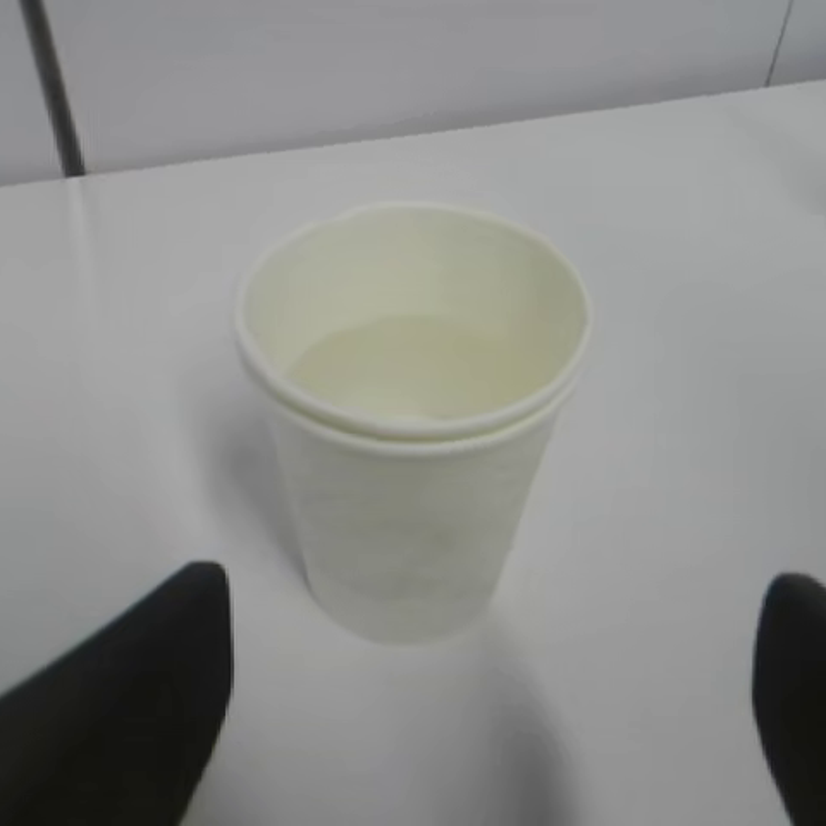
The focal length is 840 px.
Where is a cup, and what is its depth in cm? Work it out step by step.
Pixel: (412, 334)
Edges: (378, 205), (493, 591)
Size in pixels = √((493 - 378)² + (591 - 205)²) = 403 px
Real size ≈ 9.4 cm
Distance = focal length · real size / size in pixels = 840 · 9.4 / 403 = 19.6 cm
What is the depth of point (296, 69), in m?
0.378
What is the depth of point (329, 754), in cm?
17.9
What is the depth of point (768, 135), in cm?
45.0
